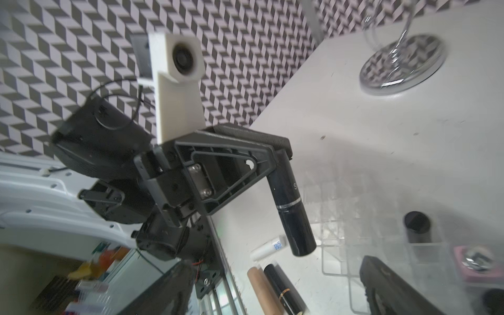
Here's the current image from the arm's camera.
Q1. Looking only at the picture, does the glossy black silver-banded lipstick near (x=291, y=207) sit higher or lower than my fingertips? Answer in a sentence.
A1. In the picture, the glossy black silver-banded lipstick near (x=291, y=207) appears higher than the fingertips.

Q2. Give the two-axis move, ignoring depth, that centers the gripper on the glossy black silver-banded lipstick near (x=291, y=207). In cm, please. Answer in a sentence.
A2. The sideways and vertical offset from the gripper's axis to the glossy black silver-banded lipstick near (x=291, y=207) is 1.3 centimetres to the right and 0.8 centimetres up.

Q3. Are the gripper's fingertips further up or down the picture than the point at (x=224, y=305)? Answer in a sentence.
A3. In the picture, the gripper's fingertips appear further up.

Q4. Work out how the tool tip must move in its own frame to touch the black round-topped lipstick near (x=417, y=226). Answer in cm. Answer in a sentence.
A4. In the end effector's own frame, reaching the black round-topped lipstick near (x=417, y=226) takes a move of 13.3 centimetres to the right, 3.0 centimetres down and 6.0 centimetres forward.

